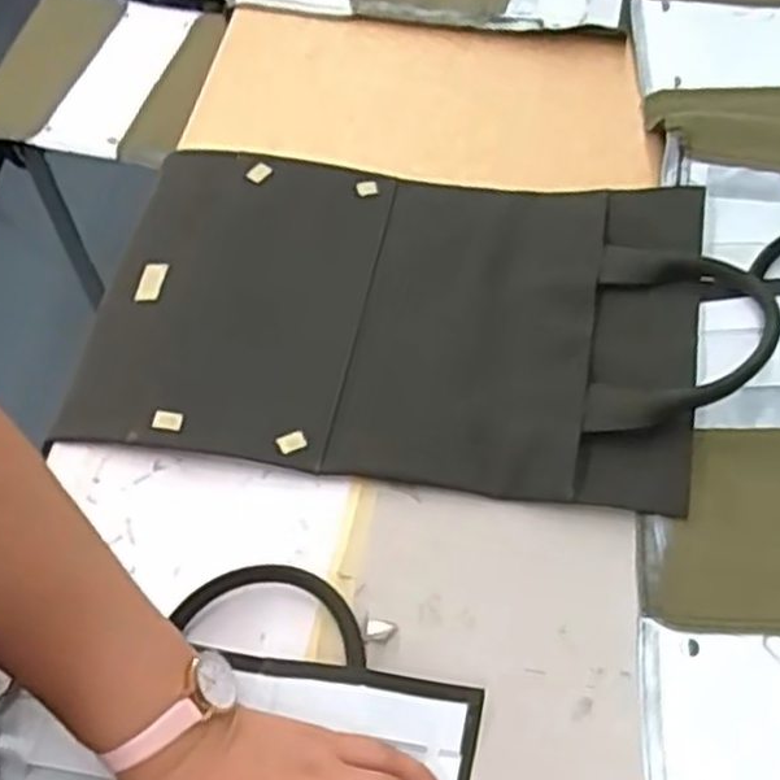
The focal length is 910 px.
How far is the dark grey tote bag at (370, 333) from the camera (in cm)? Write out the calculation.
Opposite edges: (109, 289), (770, 356)
Real size ~ 40.9 cm
Size in the image = sqrt((770 - 109)**2 + (356 - 289)**2) = 664 px
Distance from the camera = focal length * real size / size in the image = 910 * 40.9 / 664 = 56.1 cm
